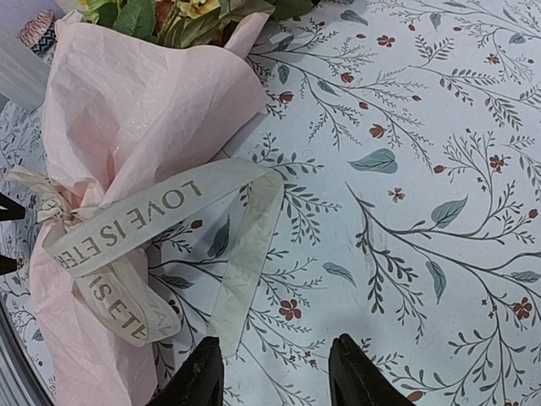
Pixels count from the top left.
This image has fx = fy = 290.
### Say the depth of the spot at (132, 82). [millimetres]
~175 millimetres

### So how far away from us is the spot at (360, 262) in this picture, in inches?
~6.8 inches

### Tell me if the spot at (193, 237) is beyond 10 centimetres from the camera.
yes

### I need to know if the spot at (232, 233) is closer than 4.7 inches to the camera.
no

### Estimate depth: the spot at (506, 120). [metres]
~0.173 metres

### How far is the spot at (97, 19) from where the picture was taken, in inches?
~7.8 inches

